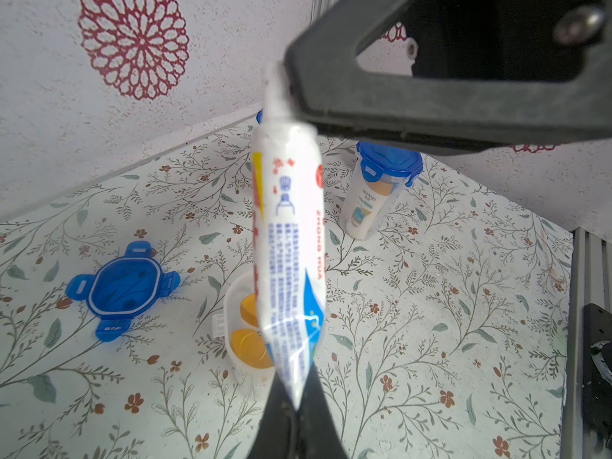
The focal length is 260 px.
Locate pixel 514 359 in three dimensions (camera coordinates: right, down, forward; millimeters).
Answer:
(282, 165, 353)

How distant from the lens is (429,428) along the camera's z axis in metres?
0.287

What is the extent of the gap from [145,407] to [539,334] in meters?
0.522

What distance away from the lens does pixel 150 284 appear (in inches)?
13.16

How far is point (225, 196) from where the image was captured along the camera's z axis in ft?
1.489

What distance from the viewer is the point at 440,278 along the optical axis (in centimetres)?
41.5

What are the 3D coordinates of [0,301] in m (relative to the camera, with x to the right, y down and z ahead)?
(-0.362, 0.081, 0.298)

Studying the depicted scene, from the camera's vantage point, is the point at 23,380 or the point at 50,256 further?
the point at 50,256

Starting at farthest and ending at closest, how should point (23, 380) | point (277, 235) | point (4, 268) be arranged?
point (4, 268), point (23, 380), point (277, 235)

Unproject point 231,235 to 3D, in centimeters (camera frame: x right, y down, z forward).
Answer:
(-11.9, 0.8, 40.7)

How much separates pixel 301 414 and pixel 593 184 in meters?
0.734

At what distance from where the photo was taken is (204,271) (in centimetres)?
36.1

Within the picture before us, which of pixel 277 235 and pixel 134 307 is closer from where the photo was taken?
pixel 277 235

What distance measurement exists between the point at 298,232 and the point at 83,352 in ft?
1.130

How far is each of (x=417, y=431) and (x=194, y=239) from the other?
36.6cm

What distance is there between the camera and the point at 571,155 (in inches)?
20.11

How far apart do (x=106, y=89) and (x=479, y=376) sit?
0.664 m

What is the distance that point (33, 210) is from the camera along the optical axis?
1.282ft

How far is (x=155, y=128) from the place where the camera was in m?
0.493

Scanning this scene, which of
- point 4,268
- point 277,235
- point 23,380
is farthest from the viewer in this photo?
point 4,268

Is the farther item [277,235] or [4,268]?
[4,268]

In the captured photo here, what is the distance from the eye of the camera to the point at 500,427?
0.299 m

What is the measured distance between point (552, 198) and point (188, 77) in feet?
2.615
